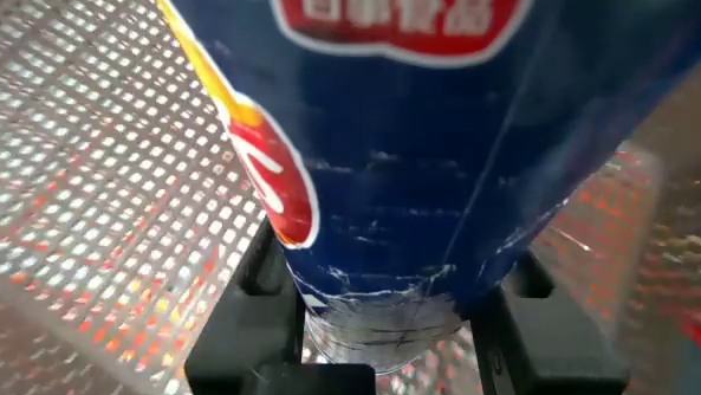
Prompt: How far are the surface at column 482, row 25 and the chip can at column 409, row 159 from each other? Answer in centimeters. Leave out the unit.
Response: 1.4

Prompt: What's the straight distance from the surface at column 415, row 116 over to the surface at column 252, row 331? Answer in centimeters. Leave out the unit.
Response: 5.3

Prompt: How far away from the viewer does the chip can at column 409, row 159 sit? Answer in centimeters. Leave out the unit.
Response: 4.1

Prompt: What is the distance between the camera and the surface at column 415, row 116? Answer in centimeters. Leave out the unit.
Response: 3.7

